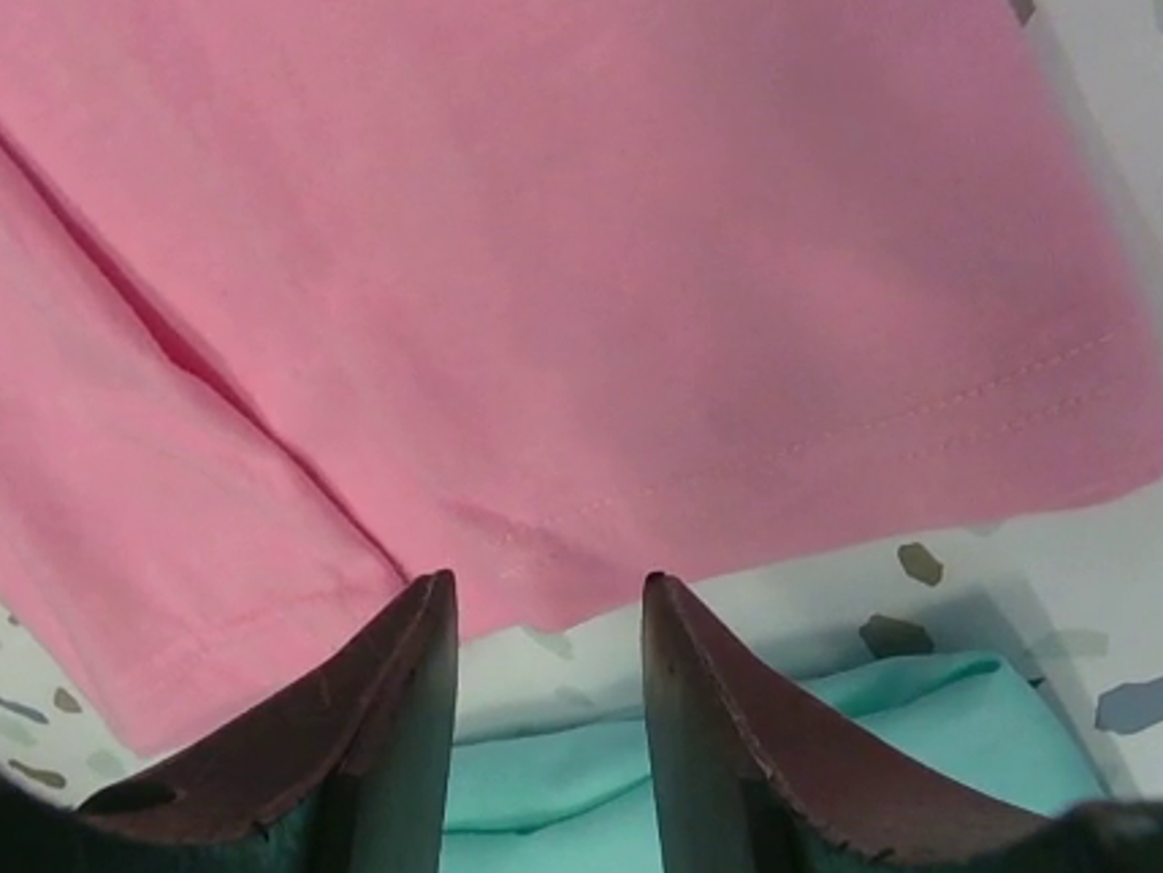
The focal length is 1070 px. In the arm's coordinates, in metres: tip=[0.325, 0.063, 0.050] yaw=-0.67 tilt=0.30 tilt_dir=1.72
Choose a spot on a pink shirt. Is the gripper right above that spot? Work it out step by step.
Pink shirt: at (481, 155)
Going straight down, the gripper lands at: (603, 422)
Error right in the image ~ -0.019 m
Error up in the image ~ 0.045 m
Image right, in the arm's axes = (cos(yaw), sin(yaw)) = (cos(-0.67), sin(-0.67)) = (0.784, -0.621)
Image up, in the arm's axes = (-sin(yaw), cos(yaw)) = (0.621, 0.784)
Move = error right * image right + error up * image up = -0.019 * (0.784, -0.621) + 0.045 * (0.621, 0.784) = (0.013, 0.047) m
Target = tip + move = (0.325, 0.063) + (0.013, 0.047) = (0.338, 0.110) m
Distance to move = sqrt(0.013**2 + 0.047**2) = 0.049 m
Lined up (within 0.02 m)? 0.049 >= 0.02, so no
